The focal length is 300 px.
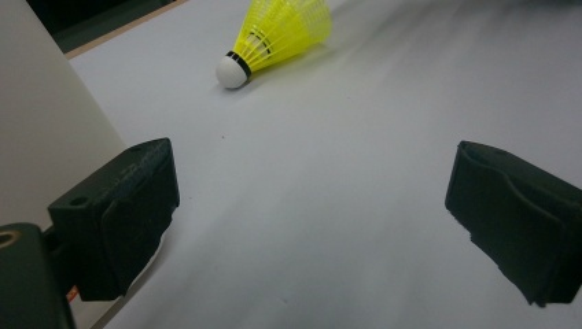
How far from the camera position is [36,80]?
104 mm

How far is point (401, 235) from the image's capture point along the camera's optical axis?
0.14 m

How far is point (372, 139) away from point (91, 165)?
155mm

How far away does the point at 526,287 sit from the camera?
67 mm

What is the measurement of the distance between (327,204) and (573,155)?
0.456 ft

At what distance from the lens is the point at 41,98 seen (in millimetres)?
107

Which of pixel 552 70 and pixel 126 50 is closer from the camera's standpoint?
pixel 552 70

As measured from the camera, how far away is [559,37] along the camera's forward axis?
252mm

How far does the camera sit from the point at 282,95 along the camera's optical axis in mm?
246

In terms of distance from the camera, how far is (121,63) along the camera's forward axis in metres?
0.34

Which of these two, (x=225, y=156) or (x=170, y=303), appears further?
(x=225, y=156)

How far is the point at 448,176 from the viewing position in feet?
0.54

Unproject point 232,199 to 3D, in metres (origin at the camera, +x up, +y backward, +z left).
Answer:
(-0.020, -0.175, 0.034)

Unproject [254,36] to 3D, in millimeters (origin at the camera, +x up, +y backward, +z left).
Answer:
(108, -249, 31)

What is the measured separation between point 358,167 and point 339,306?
0.268 ft

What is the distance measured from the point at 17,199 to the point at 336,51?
0.853ft
